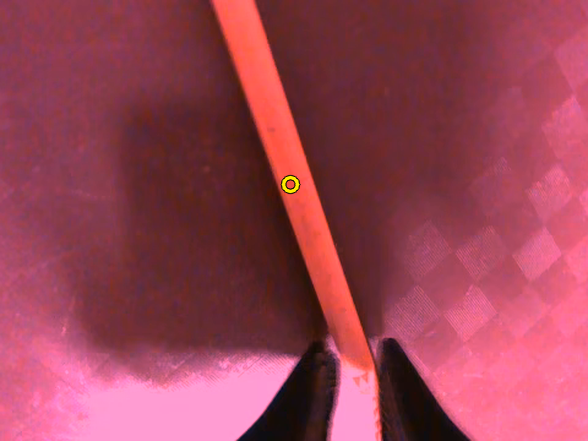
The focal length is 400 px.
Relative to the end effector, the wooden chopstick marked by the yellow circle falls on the left.
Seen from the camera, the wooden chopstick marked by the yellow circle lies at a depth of 8.6 cm.
